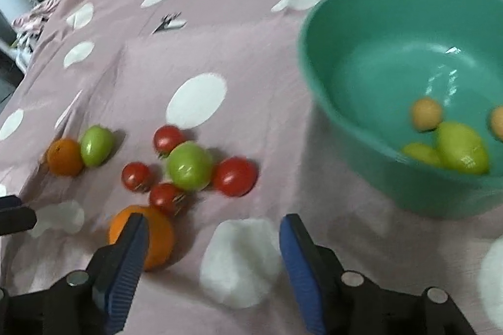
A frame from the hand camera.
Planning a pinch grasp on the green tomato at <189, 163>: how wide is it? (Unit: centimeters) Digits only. 3.5
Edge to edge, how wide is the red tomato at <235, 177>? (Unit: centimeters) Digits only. 3.1
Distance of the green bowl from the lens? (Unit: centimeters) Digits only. 23.8
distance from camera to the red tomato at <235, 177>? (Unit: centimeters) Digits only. 20.9
